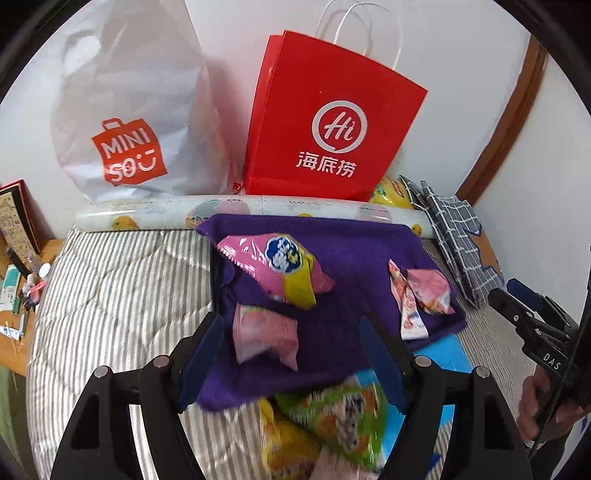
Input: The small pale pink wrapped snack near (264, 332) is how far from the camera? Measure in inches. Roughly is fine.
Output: Roughly 7 inches from the viewpoint.
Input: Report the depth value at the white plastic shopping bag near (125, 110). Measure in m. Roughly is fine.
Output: It's about 0.15 metres away.
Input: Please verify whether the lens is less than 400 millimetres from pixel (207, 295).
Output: Yes
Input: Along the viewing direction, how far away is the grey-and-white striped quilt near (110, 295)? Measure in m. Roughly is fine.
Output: Around 0.19 metres.
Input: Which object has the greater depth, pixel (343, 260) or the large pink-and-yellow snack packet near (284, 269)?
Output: pixel (343, 260)
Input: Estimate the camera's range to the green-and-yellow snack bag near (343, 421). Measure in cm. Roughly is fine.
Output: I'd say 12 centimetres.
